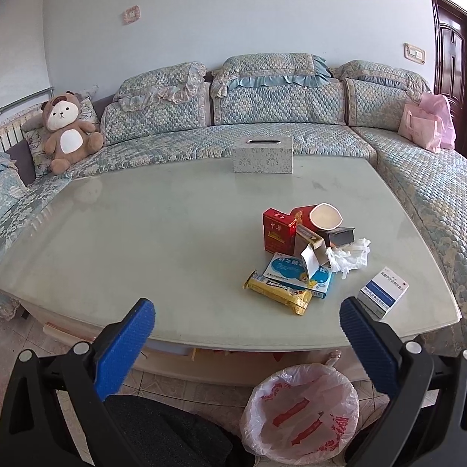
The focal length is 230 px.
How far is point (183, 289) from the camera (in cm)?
40.1
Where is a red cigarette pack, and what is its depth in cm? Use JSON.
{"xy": [278, 231], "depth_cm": 40.2}
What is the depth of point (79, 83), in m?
1.53
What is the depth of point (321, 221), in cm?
41.0
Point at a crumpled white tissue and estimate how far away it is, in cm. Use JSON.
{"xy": [348, 258], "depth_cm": 36.7}
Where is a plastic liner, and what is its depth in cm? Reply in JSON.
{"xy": [299, 413], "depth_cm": 52.8}
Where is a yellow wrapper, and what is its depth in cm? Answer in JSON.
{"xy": [279, 292], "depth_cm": 35.3}
